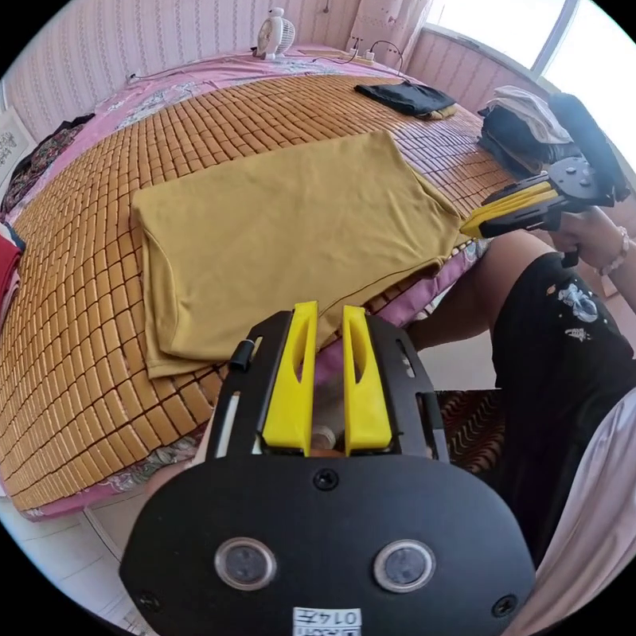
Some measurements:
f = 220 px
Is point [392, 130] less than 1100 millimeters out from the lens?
Yes.
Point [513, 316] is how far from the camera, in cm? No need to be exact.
29 centimeters.
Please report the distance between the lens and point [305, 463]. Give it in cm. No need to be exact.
5 centimeters.
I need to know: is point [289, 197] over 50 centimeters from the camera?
No.
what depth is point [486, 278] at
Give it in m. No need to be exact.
0.39 meters.
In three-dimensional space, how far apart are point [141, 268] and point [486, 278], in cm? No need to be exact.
62 centimeters.
